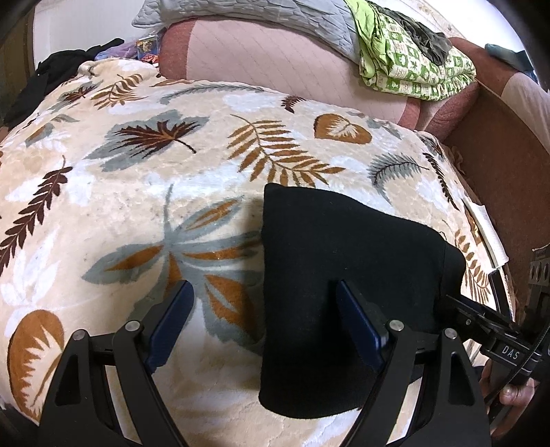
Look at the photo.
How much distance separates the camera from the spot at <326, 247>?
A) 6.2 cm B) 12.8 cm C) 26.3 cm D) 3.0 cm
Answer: B) 12.8 cm
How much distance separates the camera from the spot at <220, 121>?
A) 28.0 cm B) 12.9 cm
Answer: A) 28.0 cm
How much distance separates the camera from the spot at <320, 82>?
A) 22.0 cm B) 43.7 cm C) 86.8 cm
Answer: B) 43.7 cm
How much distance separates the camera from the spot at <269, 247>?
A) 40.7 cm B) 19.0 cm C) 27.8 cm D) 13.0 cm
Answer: D) 13.0 cm
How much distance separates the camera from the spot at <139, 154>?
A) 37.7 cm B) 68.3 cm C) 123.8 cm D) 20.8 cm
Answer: D) 20.8 cm
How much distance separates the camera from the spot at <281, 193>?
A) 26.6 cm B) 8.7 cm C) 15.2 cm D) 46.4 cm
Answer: C) 15.2 cm
